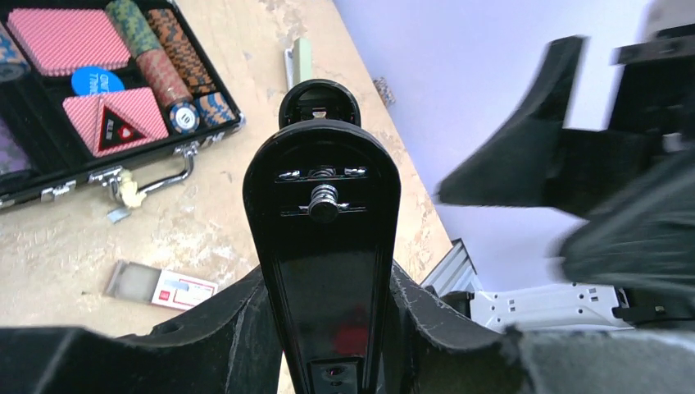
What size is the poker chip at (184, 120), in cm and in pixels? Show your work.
Real size ≈ 3.9 cm
Edges: (184, 103), (184, 133)
Apparent size = 133 - 103 = 30 px
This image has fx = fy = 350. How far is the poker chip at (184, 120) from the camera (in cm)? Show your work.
Distance from the camera = focal length · real size / apparent size = 350 · 3.9 / 30 = 45.5 cm
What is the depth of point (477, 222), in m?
0.852
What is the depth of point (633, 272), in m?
0.113
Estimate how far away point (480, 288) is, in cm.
89.0
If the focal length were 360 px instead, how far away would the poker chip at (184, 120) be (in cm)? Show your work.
Distance from the camera = focal length · real size / apparent size = 360 · 3.9 / 30 = 46.8 cm
